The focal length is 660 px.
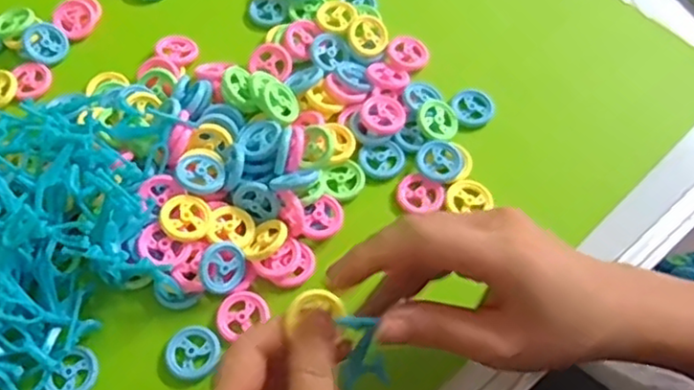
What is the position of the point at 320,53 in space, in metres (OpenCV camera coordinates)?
(-0.019, -0.099, 0.461)

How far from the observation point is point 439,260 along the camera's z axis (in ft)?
0.967

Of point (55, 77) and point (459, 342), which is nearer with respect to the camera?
point (459, 342)

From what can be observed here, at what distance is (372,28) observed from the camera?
46.9cm

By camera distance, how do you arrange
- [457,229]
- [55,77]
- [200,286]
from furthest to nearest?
[55,77]
[200,286]
[457,229]

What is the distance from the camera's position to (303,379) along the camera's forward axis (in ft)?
0.966

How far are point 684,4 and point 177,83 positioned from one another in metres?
0.387

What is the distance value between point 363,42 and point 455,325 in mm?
237

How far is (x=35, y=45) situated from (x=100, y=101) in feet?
0.230

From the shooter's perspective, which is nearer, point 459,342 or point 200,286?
point 459,342

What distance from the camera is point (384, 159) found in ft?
1.425

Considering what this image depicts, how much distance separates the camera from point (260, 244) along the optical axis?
39.2 centimetres

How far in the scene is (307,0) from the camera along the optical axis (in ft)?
1.582

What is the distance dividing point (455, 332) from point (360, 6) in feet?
0.898

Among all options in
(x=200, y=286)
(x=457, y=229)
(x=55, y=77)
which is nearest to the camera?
(x=457, y=229)

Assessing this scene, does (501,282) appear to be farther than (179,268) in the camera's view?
No

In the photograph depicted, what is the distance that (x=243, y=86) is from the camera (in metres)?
0.430

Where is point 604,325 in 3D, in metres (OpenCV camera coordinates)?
(0.119, 0.060, 0.308)

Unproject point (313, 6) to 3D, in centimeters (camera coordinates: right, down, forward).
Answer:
(-2.4, -13.7, 48.1)

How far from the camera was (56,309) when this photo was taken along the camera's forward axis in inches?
14.17

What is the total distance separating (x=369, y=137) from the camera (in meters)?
0.436

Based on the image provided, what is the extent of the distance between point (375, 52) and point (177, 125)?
0.496ft

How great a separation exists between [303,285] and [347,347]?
2.75 inches
